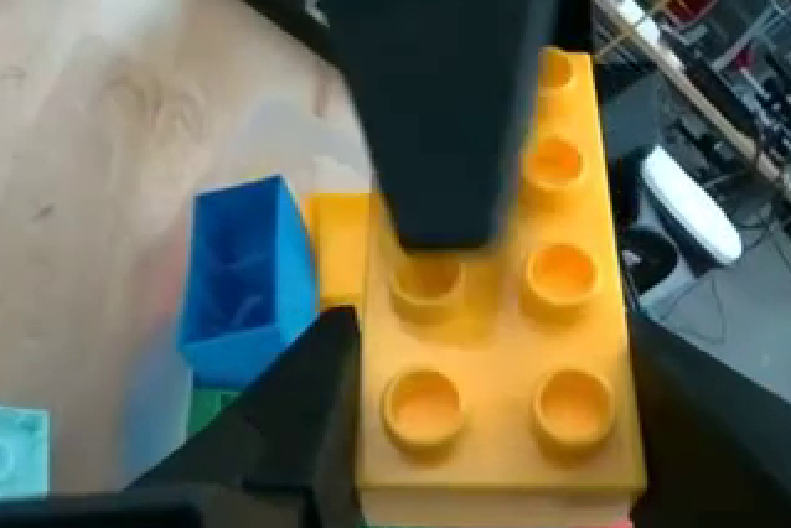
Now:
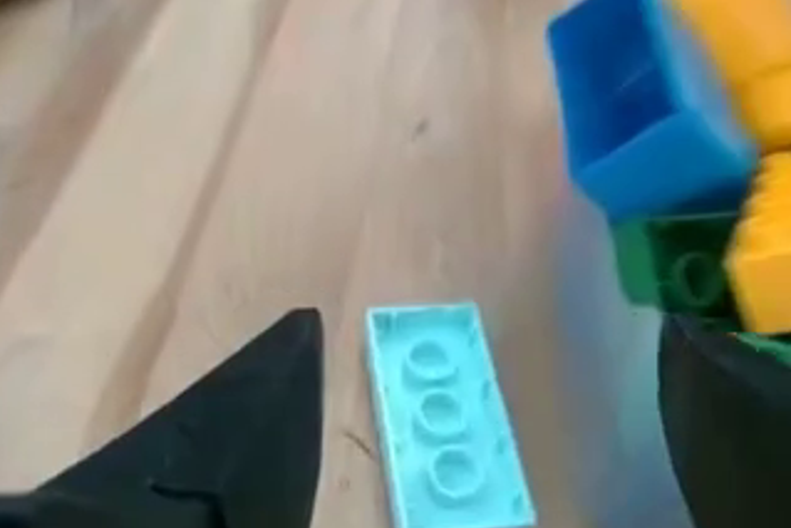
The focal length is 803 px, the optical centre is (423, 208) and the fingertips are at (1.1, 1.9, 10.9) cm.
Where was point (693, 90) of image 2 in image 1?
[290, 304]
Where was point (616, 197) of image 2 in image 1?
[205, 370]
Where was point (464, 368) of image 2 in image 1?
[20, 474]
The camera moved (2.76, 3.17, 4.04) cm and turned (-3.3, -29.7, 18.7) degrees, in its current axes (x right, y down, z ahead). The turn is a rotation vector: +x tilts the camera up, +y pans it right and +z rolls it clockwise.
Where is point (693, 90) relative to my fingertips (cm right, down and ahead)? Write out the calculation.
In image 1: (290, 304)
Lens distortion: small
With the camera's turn undone = (290, 304) rotated by (3.3, 29.7, -18.7) degrees = (745, 230)
Shift in y = 230 - 90 = 140 px
Pixels from centre = 230 - 208 = 22 px
Depth = (focal length · move down - pixels from centre · move ahead) / shift = (803 · 3.17 - 22 · 4.04) / 140 = (2545.51 - 88.88) / 140 = 2456.63 / 140 = 17.5 cm
Right of the camera = (x - centre x) · depth / focal length = (693 - 423) · 17.5 / 803 = 5.9 cm
Down from the camera = (y - centre y) · depth / focal length = (90 - 208) · 17.5 / 803 = -2.6 cm
From the fingertips = (right, down, depth) - fingertips = (5.9, -2.6, 17.5) - (1.1, 1.9, 10.9) = (4.8, -4.5, 6.6) cm
If I closed now, would that point be between the fingertips? no
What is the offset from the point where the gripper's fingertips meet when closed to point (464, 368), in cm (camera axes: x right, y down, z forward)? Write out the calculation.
In image 1: (20, 474)
Lens distortion: small
With the camera's turn undone = (20, 474) rotated by (3.3, 29.7, -18.7) degrees = (548, 443)
Shift in x = 548 - 464 = 84 px
Pixels from centre = 548 - 423 = 125 px
Depth = (focal length · move right - pixels from centre · move ahead) / shift = (803 · 2.76 - 125 · 4.04) / 84 = (2216.28 - 505) / 84 = 1711.28 / 84 = 20.4 cm
Right of the camera = (x - centre x) · depth / focal length = (464 - 423) · 20.4 / 803 = 1.0 cm
Down from the camera = (y - centre y) · depth / focal length = (368 - 208) · 20.4 / 803 = 4.1 cm
From the fingertips = (right, down, depth) - fingertips = (1.0, 4.1, 20.4) - (1.1, 1.9, 10.9) = (-0.1, 2.2, 9.5) cm
If I closed now, would that point be between the fingertips? no
